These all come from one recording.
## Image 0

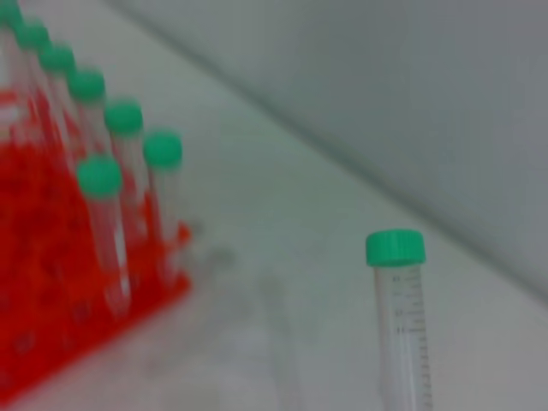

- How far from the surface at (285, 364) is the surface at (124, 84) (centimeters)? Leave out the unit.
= 34.2
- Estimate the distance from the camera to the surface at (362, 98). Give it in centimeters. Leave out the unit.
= 45.2
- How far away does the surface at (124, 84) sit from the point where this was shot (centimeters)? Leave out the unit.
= 52.8
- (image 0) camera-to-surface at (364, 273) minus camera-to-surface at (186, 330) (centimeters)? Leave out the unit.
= 5.6
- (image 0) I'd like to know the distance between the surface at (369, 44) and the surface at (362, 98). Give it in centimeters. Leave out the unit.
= 4.8
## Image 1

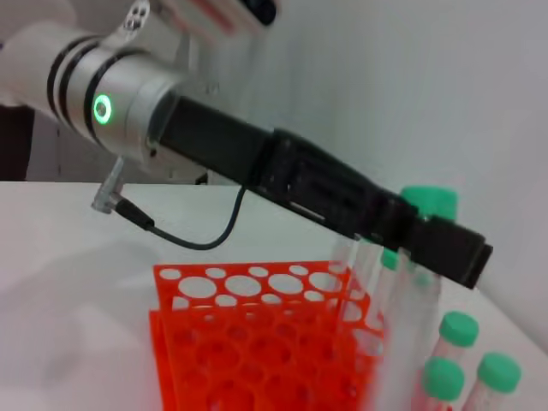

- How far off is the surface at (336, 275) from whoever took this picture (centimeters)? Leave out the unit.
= 44.3
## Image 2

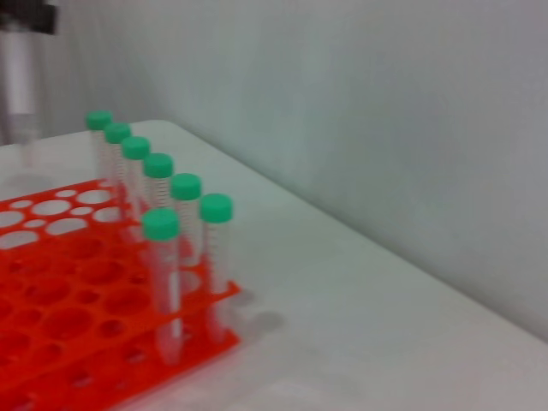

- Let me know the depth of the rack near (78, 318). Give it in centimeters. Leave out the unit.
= 32.7
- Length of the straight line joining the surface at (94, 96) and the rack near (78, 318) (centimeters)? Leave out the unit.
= 72.2
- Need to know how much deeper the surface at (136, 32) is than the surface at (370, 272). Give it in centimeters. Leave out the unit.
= 31.5
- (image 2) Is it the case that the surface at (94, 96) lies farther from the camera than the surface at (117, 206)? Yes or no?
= yes
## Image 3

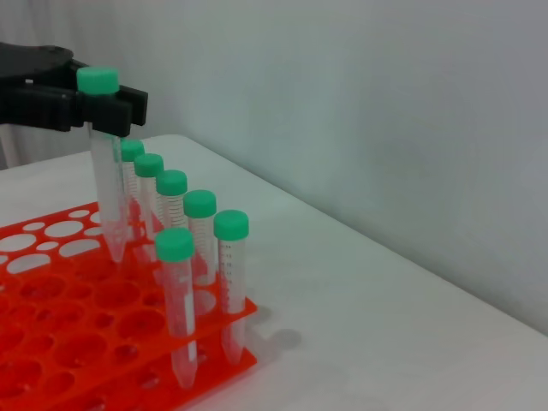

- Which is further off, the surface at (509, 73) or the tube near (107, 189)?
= surface at (509, 73)
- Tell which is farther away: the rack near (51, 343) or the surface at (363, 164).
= surface at (363, 164)
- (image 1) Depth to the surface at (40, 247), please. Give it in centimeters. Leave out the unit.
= 48.4
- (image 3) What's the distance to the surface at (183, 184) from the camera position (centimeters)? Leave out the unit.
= 36.6
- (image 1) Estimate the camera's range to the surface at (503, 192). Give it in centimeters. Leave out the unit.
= 55.5
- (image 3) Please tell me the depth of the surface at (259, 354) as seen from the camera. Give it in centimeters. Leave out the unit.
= 36.8
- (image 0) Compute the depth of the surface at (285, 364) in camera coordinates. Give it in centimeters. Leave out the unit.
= 32.5
